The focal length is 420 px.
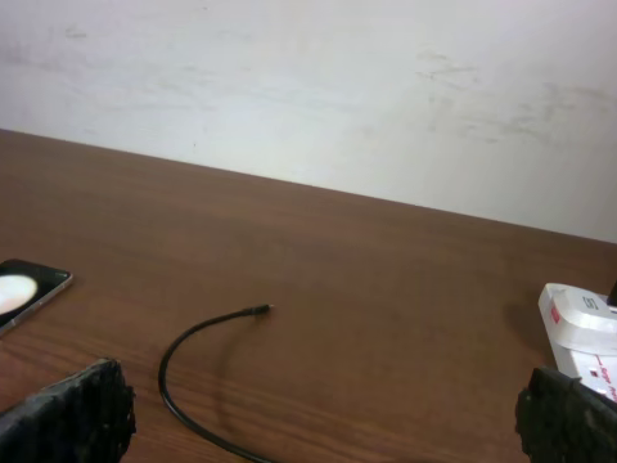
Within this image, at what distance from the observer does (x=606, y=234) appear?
565 millimetres

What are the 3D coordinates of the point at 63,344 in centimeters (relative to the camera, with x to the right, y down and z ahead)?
(-18.9, 8.7, 33.1)

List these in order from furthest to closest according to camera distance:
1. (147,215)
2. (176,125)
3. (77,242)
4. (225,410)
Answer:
(176,125) > (147,215) > (77,242) > (225,410)

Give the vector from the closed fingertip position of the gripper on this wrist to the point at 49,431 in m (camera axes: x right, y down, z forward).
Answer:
(-0.048, -0.001, -0.023)

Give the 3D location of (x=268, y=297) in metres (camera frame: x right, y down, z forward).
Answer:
(-0.038, 0.063, 0.401)

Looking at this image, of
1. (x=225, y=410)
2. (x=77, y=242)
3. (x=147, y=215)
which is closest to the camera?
(x=225, y=410)

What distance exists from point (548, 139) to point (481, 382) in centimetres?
36.3

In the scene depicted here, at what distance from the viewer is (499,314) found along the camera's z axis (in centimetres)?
40.6

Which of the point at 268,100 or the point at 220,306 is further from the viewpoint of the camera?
the point at 268,100

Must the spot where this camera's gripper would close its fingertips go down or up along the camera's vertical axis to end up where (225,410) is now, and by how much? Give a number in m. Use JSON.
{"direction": "down", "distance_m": 0.088}

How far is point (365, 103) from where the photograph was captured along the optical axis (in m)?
0.573

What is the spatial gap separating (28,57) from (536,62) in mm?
749

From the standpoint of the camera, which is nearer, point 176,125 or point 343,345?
point 343,345

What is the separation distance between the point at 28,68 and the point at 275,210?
1.583ft

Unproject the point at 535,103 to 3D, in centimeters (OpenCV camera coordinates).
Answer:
(29.0, -16.4, 51.6)

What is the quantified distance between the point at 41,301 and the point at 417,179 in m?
0.473

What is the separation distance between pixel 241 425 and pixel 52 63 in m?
0.662

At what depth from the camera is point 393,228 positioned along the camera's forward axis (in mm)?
551

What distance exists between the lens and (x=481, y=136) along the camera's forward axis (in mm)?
552

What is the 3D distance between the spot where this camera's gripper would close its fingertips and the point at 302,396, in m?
0.226

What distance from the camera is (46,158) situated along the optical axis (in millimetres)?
657

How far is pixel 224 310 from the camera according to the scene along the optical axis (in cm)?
38.1

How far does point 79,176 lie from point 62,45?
21.8 centimetres

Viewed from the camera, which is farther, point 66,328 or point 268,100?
point 268,100

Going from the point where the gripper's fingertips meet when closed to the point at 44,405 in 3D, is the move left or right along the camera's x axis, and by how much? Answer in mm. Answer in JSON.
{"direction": "left", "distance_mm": 49}

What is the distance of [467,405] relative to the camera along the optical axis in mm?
305

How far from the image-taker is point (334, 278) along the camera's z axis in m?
0.438
